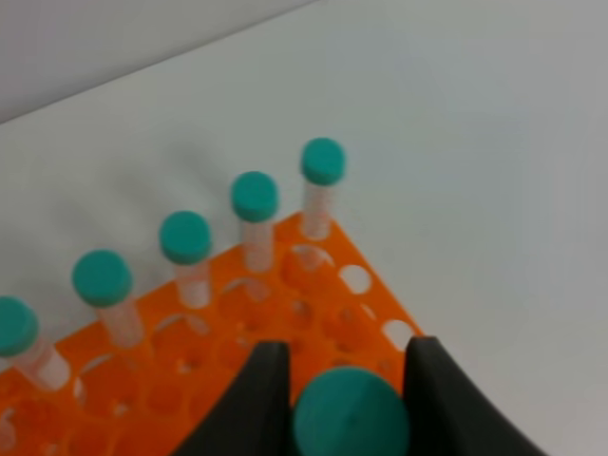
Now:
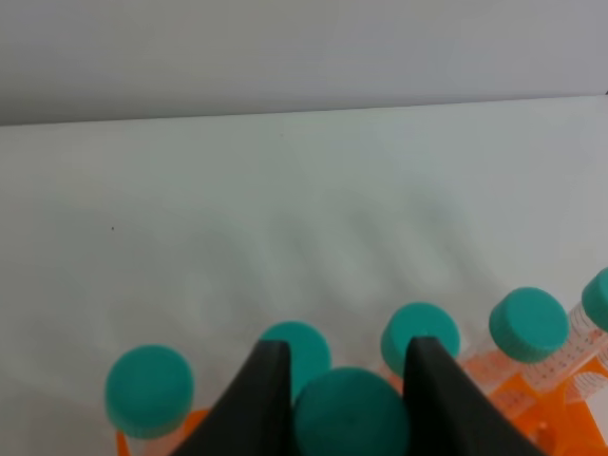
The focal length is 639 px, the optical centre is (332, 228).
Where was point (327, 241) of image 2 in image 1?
[98, 209]
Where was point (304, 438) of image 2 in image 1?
moved
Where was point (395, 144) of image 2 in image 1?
[142, 105]
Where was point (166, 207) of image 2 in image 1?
out of view
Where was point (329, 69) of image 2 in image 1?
[55, 61]
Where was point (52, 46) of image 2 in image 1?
out of view
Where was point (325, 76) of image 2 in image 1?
[55, 68]
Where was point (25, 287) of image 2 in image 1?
out of view
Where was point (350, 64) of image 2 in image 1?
[73, 52]
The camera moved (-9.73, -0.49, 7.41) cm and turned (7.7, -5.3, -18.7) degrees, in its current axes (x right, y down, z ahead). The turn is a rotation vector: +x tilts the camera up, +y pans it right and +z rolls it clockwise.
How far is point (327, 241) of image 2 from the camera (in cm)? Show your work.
In image 1: (98, 209)
Lens distortion: small
With the camera's turn undone = (98, 209) rotated by (-7.7, 5.3, 18.7) degrees = (167, 230)
Parallax in x = 167 - 327 = -160 px
Pixels from centre = 167 - 332 = -165 px
Depth = (focal length · move right - pixels from centre · move ahead) / parallax = (639 · (-9.73) - (-165) · 7.41) / (-160) = (-6217.47 - (-1222.65)) / (-160) = -4994.82 / (-160) = 31.2 cm
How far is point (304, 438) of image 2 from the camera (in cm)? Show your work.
In image 1: it moved, so can't triangulate
Depth by eye ≈ 10.4 cm
